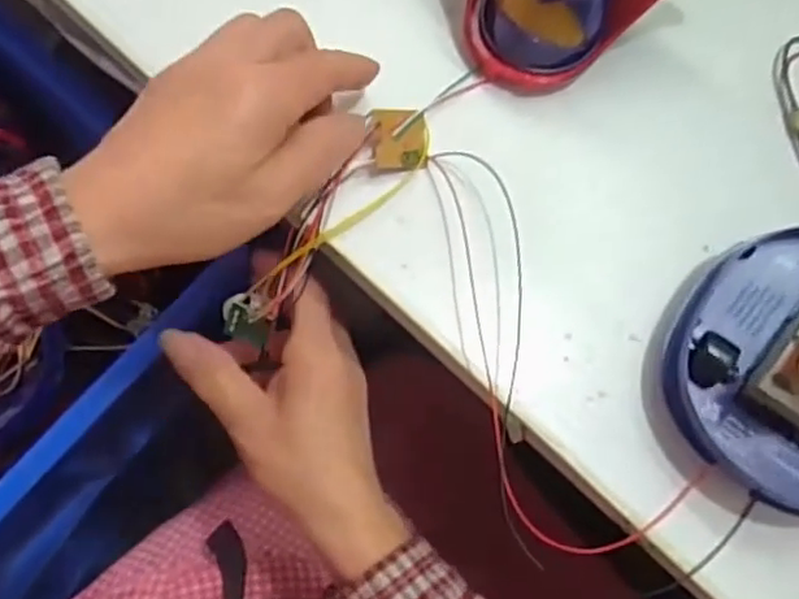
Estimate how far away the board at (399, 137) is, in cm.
32.3
